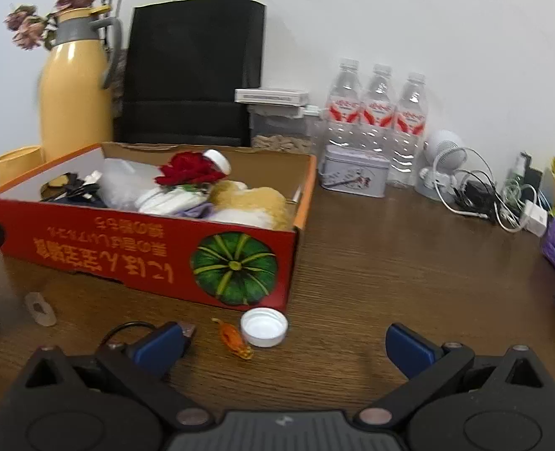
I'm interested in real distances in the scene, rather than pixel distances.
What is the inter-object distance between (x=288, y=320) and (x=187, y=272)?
0.265ft

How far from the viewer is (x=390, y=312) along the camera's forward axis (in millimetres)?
235

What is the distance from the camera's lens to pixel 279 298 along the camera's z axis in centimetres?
21.0

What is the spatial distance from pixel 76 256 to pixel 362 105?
505mm

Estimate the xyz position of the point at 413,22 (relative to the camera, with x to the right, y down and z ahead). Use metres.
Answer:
(0.259, -0.405, 0.471)

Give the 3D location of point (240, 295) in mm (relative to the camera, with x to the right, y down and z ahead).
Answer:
(-26, 48, 213)

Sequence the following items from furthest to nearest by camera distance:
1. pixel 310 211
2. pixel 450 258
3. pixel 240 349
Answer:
pixel 310 211 > pixel 450 258 > pixel 240 349

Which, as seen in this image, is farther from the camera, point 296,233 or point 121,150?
point 121,150

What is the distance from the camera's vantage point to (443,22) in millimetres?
456

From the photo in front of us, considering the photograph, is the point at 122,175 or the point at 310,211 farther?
the point at 310,211

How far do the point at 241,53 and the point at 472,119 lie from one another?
46.5 centimetres

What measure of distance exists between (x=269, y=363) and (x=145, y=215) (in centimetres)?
12.5

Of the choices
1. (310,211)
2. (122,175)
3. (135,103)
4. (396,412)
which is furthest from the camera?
(135,103)

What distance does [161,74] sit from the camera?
501mm

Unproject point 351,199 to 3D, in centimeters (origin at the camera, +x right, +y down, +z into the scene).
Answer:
(11.5, -4.2, 47.7)

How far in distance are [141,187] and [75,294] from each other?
5.01 inches

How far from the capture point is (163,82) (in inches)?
19.95

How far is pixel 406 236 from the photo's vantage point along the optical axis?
0.370 m

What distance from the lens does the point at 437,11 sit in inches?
17.65

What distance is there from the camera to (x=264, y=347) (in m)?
0.192

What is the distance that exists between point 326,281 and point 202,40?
17.89 inches

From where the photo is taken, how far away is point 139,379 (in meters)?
0.066
